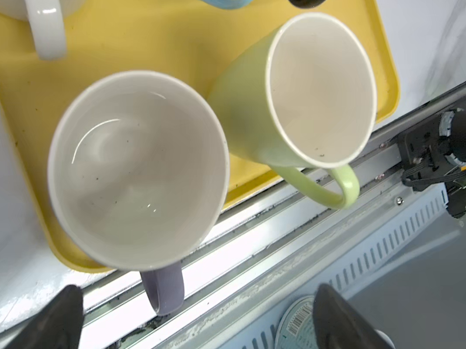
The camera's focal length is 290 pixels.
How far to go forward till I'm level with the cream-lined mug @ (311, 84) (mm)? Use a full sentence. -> To be level with the cream-lined mug @ (311, 84), the gripper must still advance 142 millimetres.
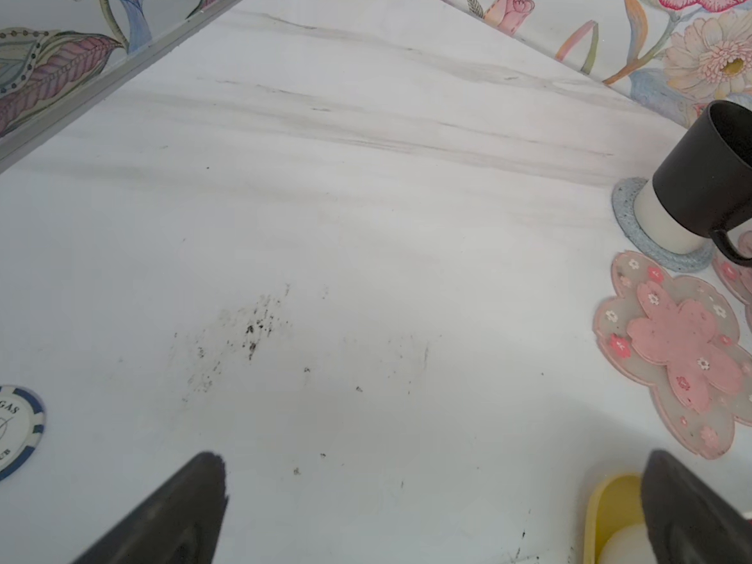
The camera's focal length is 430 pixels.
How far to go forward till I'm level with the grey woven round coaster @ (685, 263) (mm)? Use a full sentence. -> To be level with the grey woven round coaster @ (685, 263), the gripper must still advance 278 millimetres.
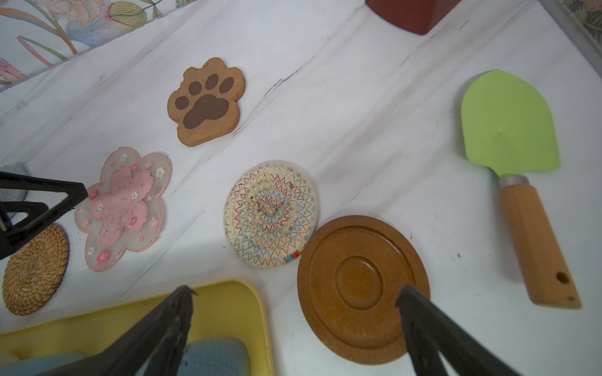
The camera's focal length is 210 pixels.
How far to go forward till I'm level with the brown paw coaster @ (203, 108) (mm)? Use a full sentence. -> To be level with the brown paw coaster @ (203, 108), the gripper must still advance 232 millimetres.
